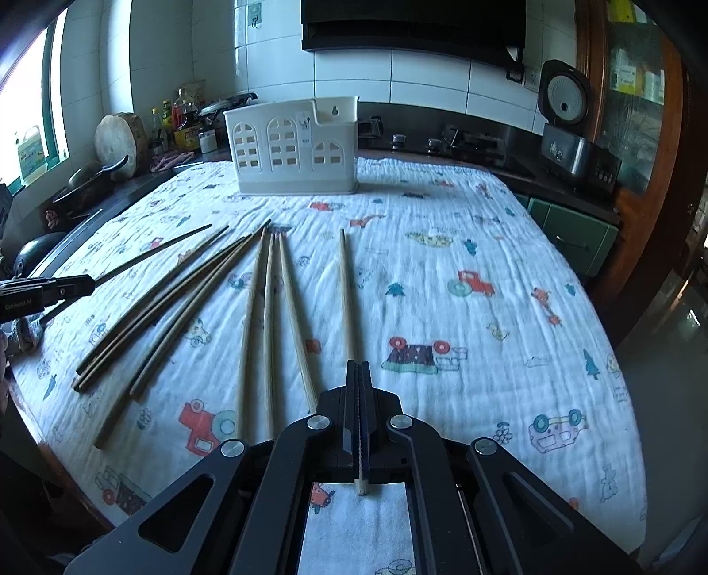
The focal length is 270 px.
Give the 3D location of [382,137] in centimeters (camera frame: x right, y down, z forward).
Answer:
(10.3, -56.0, 81.1)

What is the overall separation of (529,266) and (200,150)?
3.732 ft

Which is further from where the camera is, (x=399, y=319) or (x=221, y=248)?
(x=221, y=248)

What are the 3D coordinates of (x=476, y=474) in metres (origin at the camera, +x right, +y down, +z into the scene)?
(0.034, 0.047, 0.057)

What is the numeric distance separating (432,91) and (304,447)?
4.135ft

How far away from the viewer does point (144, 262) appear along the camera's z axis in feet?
0.85

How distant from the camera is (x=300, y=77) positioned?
2.897ft

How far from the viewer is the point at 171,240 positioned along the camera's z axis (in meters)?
0.29

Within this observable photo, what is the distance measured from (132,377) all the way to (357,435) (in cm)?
18.3

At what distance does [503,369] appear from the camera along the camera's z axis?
6.41 inches

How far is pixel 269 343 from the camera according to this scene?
0.573 ft

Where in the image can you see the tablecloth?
(465, 309)

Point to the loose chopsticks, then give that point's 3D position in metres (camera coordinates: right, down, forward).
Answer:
(269, 309), at (-0.062, 0.006, 0.197)

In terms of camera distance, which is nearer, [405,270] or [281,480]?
[281,480]

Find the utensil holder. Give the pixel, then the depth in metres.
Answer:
(291,148), 0.328 metres

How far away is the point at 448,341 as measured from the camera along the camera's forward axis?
18.2cm

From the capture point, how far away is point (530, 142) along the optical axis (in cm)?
87.1

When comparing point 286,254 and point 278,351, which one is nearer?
point 278,351

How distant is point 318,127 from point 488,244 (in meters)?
0.26

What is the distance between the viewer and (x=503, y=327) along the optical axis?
19.0 cm
